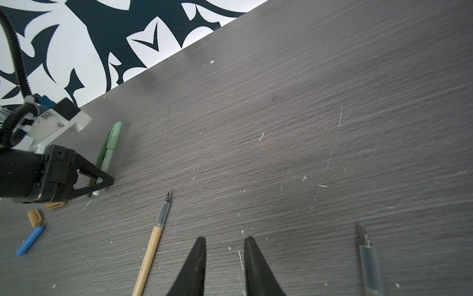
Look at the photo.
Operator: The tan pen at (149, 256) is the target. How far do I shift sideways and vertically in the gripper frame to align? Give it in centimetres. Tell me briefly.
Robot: Move 9.3 centimetres left and 11.7 centimetres down.
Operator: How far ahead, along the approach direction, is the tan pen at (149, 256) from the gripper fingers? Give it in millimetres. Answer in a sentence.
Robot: The tan pen at (149, 256) lies ahead of the gripper tips, along the gripper axis, by 69 millimetres.
